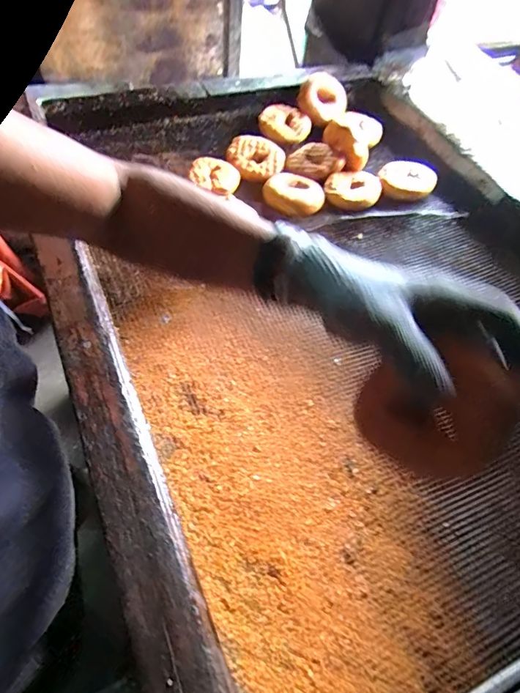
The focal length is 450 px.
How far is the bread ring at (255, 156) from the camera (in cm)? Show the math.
Endpoints: (225, 157), (285, 157)
Actual span: about 11.6 cm
Span in the image = 285 - 225 = 60 px
Distance from the camera = focal length * actual span / span in the image = 450 * 11.6 / 60 = 87.0 cm
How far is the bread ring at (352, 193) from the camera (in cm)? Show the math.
Endpoints: (323, 190), (382, 190)
Actual span: about 11.0 cm
Span in the image = 382 - 323 = 59 px
Distance from the camera = focal length * actual span / span in the image = 450 * 11.0 / 59 = 83.9 cm
